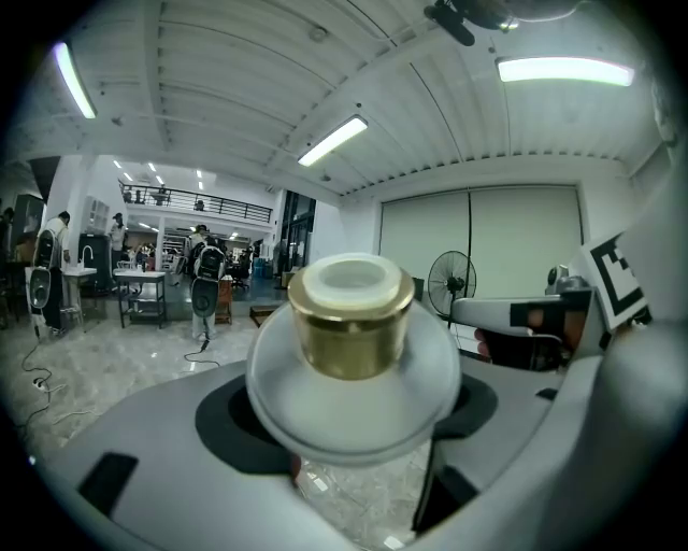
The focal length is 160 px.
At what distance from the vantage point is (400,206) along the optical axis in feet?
9.761

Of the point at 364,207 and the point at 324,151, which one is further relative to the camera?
the point at 364,207

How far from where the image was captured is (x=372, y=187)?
3122 millimetres

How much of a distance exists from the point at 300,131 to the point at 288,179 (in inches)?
52.34

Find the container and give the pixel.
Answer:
[354,361]

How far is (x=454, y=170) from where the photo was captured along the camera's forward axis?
196.3cm

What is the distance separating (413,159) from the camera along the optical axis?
209.0 cm

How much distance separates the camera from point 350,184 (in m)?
3.175

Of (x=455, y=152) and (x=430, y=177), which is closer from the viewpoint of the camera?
(x=455, y=152)

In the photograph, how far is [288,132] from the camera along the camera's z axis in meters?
1.701

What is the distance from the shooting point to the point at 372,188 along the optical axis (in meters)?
3.125

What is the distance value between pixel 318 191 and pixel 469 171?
2917 millimetres

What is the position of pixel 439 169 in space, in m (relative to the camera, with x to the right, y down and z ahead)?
(1.483, -1.702, 2.123)

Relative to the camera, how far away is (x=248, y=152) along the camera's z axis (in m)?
2.040

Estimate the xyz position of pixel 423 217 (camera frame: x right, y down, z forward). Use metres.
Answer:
(1.362, -1.028, 2.649)

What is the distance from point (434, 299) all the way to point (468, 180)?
6.029ft

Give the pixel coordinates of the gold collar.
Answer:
(348, 324)

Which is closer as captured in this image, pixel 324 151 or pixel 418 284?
pixel 324 151

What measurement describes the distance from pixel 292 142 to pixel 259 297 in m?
2.905
